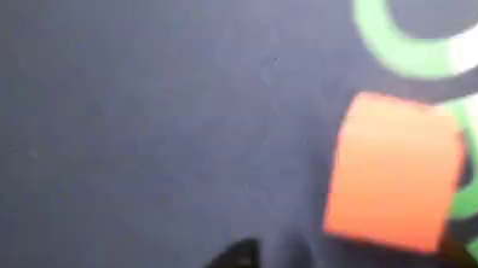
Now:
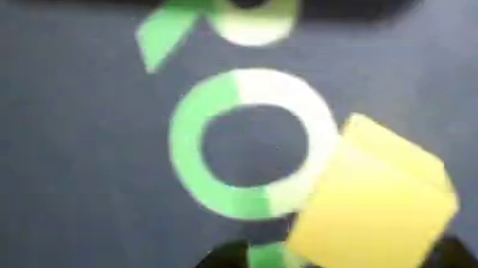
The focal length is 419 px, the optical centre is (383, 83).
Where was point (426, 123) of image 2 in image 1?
out of view
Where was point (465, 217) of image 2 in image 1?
out of view
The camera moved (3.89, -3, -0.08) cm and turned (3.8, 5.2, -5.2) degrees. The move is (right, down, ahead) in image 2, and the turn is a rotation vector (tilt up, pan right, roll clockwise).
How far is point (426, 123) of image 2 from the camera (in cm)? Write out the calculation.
Match in image 1: out of view, so can't triangulate
Depth by eye ~ 10.8 cm
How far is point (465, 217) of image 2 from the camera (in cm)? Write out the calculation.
Match in image 1: out of view, so can't triangulate
Depth by eye ~ 11.3 cm
